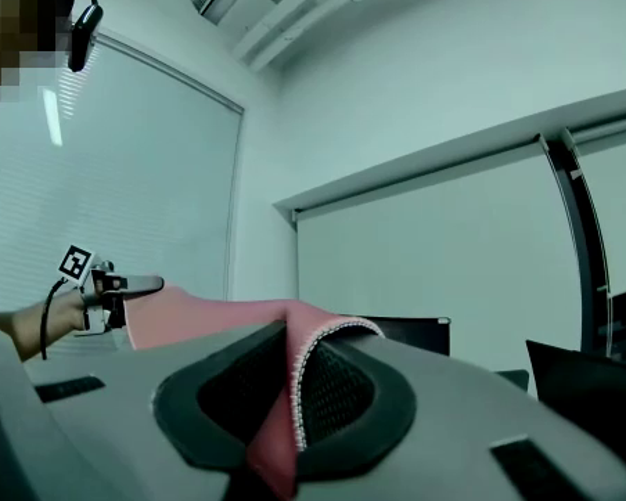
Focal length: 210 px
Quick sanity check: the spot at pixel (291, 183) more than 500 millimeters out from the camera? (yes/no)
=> Yes.
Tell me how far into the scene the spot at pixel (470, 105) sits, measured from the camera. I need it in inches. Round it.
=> ~23 inches.
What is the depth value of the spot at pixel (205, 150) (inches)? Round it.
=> ~35 inches.
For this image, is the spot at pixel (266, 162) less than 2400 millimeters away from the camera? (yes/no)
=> Yes.
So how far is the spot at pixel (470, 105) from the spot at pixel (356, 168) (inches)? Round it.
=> ~21 inches.
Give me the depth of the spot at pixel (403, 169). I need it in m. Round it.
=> ~0.84 meters.
